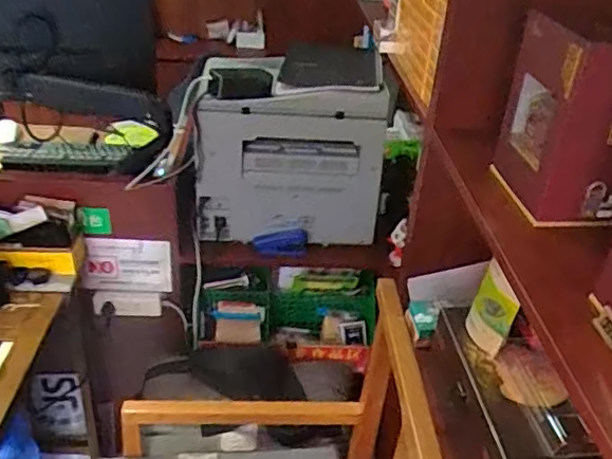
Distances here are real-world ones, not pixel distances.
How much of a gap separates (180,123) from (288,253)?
1.212 ft

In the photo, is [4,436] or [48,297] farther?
[4,436]

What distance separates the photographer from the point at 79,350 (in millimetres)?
1449

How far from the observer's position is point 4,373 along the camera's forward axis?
1.022 metres

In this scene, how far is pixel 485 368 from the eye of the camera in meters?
0.934

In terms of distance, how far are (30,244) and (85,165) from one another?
0.296 m

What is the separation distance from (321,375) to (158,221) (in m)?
0.487

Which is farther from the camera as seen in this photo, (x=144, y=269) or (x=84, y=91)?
(x=144, y=269)

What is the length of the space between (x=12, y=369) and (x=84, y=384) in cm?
48.8

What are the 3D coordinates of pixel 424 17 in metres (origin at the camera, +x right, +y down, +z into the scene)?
(0.248, -0.443, 1.270)

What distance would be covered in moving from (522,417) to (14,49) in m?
1.153

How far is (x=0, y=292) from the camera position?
119.5 centimetres

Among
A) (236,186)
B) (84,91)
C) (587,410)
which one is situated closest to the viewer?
(587,410)

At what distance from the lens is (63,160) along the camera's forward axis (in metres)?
1.467

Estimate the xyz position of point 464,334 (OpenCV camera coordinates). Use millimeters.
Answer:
(256, 170, 978)

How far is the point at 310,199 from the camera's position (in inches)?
52.27

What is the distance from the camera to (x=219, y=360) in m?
1.328

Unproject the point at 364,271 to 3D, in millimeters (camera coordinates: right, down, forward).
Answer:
(131, 94, 1374)

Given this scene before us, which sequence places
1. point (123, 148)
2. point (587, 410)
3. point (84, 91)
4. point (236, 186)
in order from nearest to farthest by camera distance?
1. point (587, 410)
2. point (84, 91)
3. point (236, 186)
4. point (123, 148)

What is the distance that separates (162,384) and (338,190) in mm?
570

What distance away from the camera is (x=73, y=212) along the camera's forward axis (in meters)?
1.235

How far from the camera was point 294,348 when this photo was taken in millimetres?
1350

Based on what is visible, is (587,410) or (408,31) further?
(408,31)
